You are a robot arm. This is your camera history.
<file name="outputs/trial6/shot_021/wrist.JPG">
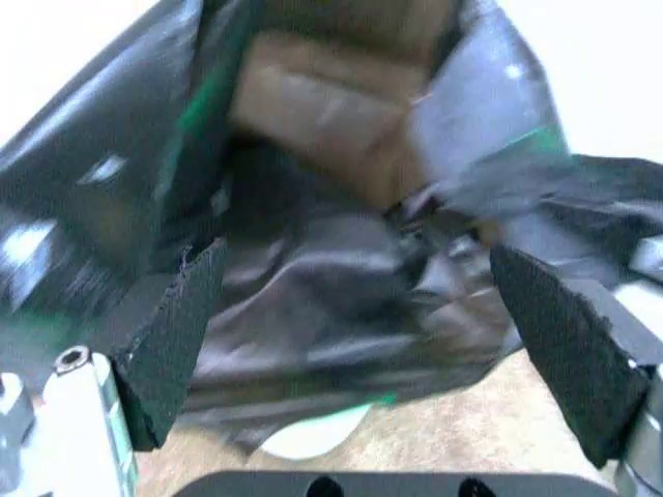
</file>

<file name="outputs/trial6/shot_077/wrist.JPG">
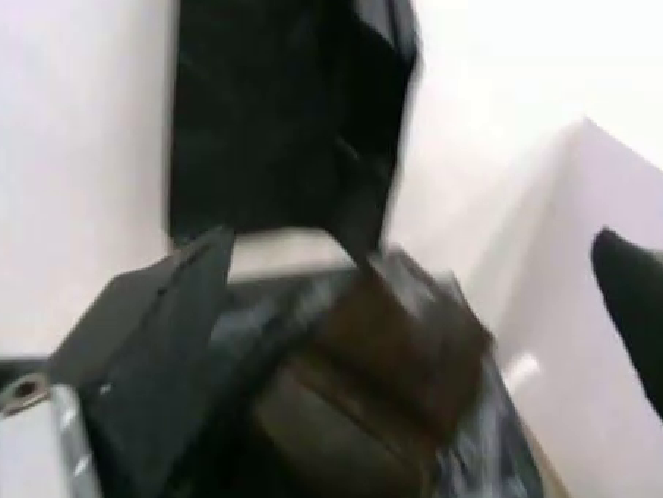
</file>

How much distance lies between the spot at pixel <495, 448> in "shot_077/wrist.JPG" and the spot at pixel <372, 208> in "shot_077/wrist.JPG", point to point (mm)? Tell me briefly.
I'd say 345 millimetres.

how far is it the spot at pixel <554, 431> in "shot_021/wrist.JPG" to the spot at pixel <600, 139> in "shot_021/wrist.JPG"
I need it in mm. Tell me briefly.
Roughly 361 millimetres in a straight line.

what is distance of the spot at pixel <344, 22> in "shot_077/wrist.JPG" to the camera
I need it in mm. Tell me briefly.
Depth: 527 millimetres.

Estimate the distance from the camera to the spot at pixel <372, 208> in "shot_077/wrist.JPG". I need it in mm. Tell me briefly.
602 millimetres from the camera.

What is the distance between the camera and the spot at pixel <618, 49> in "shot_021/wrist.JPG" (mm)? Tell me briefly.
Maybe 509 millimetres.

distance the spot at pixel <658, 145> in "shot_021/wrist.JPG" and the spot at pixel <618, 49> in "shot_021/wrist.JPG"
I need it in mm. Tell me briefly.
I'd say 125 millimetres.

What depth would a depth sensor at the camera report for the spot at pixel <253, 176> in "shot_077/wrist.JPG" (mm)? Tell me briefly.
The depth is 578 millimetres.

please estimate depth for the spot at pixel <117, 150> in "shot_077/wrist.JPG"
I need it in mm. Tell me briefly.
The depth is 539 millimetres.

